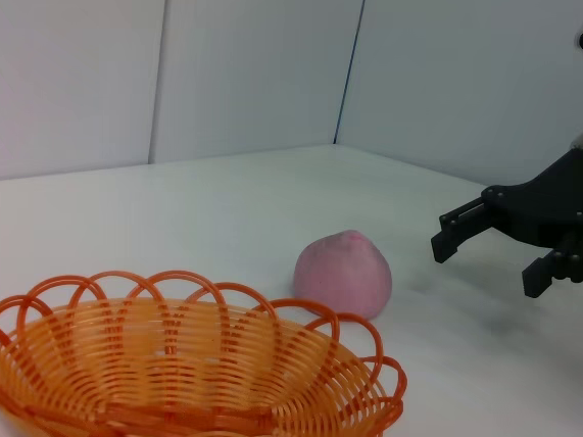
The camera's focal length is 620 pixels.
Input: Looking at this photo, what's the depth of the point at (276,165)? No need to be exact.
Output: 0.72 metres
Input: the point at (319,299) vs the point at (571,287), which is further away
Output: the point at (571,287)
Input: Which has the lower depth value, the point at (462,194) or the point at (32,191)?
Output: the point at (32,191)
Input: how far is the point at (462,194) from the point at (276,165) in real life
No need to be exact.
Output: 0.23 metres
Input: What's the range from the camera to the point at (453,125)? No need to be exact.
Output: 0.81 metres
